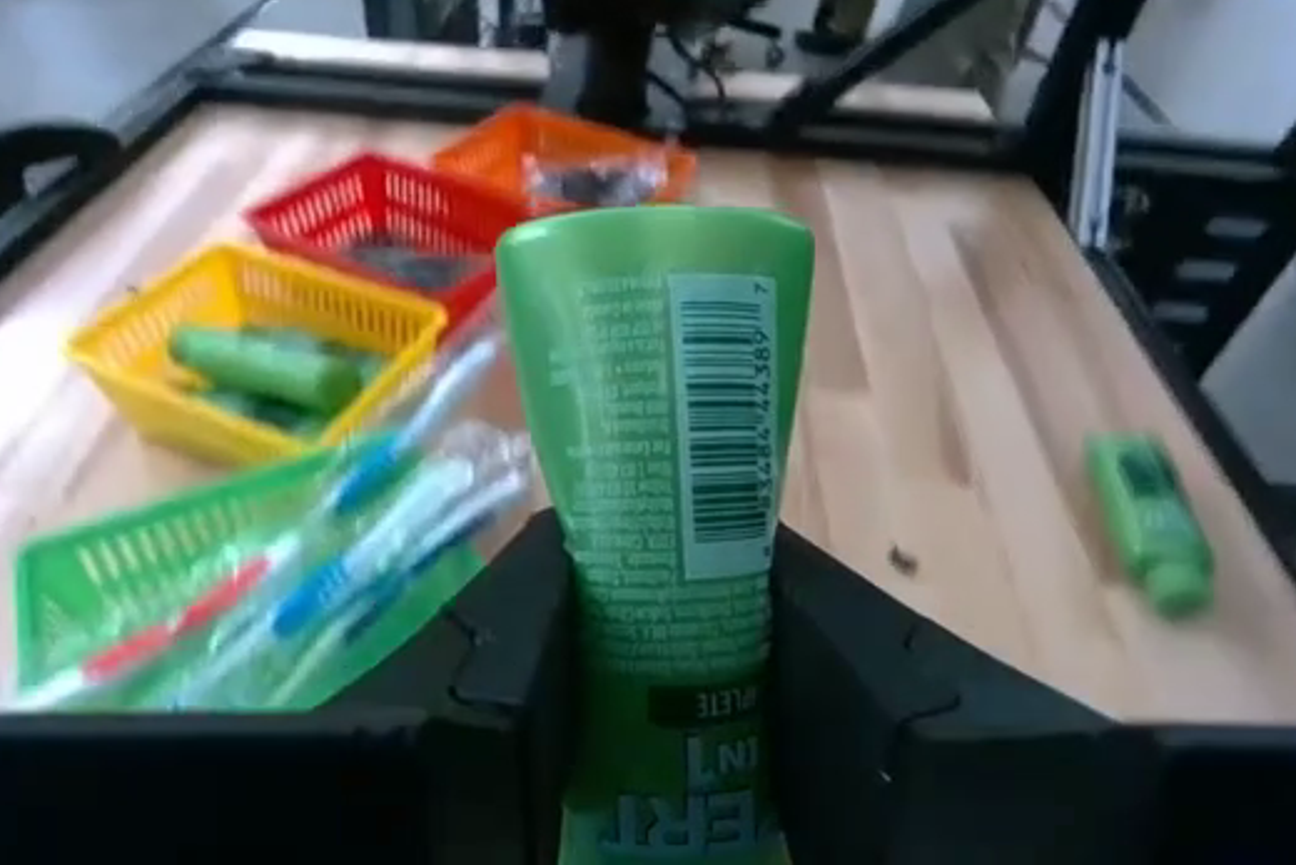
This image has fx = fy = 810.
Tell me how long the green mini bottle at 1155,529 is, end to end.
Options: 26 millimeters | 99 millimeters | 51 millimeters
99 millimeters
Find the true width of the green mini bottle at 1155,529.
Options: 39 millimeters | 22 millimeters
39 millimeters
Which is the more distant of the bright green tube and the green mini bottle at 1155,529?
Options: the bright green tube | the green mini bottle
the green mini bottle
